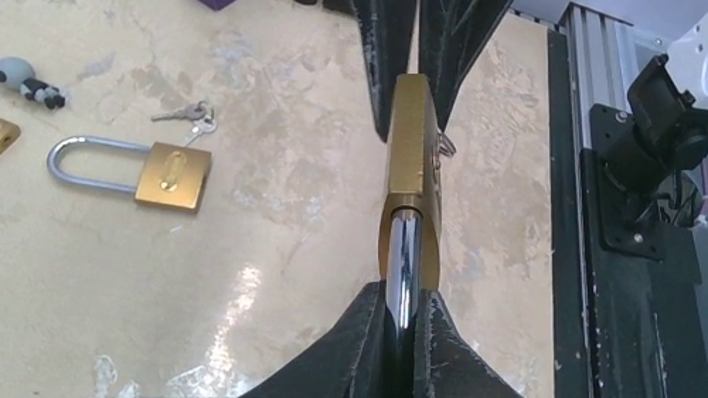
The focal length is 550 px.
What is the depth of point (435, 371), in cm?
8.8
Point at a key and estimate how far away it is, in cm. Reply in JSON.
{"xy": [196, 111], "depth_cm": 49.0}
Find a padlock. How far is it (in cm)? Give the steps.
Position in the image: (174, 172)
Opposite edges: (49, 156), (204, 182)
Apparent size = √((204 - 49)² + (182 - 156)²) = 157 px
Physical size ≈ 11.6 cm
Distance = focal length · physical size / apparent size = 550 · 11.6 / 157 = 40.6 cm
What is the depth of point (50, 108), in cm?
44.3
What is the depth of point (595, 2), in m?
0.763
